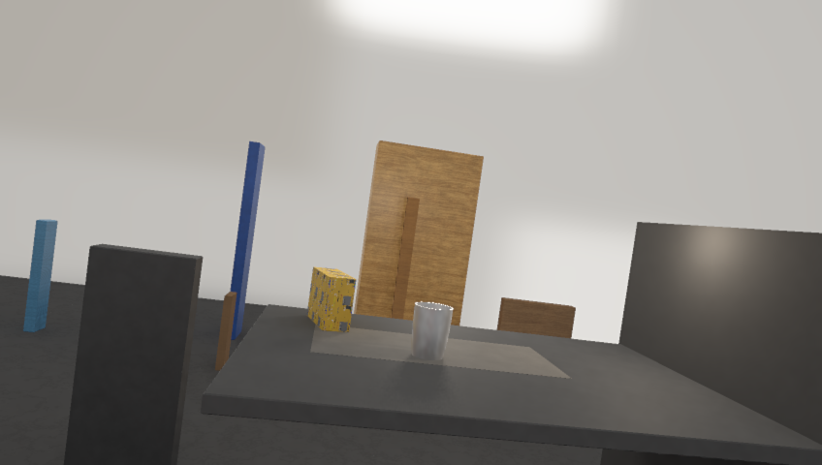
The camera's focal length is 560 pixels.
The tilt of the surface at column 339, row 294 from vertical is 0°.
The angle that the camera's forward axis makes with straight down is 88°.
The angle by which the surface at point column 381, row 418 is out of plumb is 0°.
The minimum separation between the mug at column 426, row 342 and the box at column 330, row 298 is 17cm.
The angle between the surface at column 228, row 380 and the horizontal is 0°.
